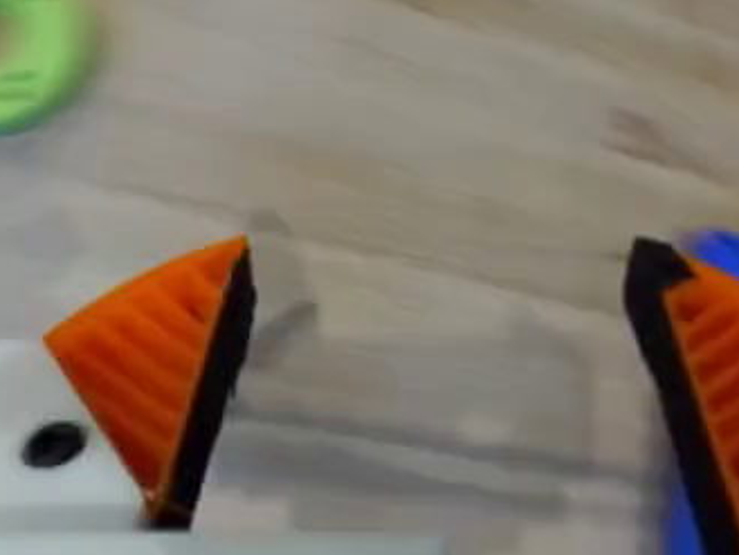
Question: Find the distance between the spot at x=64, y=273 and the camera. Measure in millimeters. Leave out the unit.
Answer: 394

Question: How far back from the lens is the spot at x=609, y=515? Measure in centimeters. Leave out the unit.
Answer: 42

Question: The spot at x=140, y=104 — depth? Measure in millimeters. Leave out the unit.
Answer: 408

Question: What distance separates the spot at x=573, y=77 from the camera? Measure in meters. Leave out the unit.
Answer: 0.45

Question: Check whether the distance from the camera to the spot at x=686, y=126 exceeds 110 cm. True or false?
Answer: False

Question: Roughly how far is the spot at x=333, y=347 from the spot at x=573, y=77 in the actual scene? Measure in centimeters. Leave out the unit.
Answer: 20

